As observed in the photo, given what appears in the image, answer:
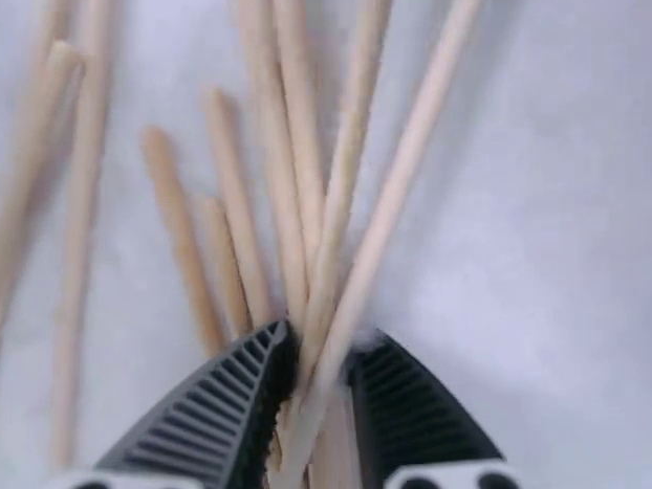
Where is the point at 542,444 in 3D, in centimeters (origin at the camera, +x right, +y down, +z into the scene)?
(5.8, 5.4, 12.8)

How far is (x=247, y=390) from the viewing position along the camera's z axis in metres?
0.102

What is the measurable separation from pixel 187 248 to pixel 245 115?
0.040 metres

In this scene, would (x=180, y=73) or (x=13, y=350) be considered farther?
(x=13, y=350)

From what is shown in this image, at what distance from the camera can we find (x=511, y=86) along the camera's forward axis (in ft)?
0.340

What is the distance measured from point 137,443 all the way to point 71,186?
0.252 ft

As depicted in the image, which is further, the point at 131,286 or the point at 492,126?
the point at 131,286

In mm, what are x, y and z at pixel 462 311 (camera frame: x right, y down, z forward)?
(35, 17, 121)

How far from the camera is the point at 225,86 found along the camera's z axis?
11.6 cm

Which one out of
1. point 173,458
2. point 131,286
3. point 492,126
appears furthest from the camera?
point 131,286

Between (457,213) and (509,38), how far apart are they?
3.9cm

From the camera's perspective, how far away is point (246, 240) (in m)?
0.129

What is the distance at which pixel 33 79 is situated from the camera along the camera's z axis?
12.2 cm

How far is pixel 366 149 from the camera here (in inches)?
4.50

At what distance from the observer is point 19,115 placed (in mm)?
126

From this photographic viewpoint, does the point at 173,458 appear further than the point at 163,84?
No

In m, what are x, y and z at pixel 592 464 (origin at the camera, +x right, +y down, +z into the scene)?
(0.072, 0.059, 0.128)

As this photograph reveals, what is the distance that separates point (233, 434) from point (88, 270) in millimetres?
76

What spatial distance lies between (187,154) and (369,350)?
0.068m

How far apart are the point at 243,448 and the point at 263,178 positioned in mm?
65

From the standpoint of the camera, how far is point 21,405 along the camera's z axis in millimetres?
160

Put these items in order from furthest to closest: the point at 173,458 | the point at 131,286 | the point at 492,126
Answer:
the point at 131,286 > the point at 492,126 > the point at 173,458

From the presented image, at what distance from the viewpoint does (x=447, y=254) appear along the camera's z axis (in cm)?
11.7
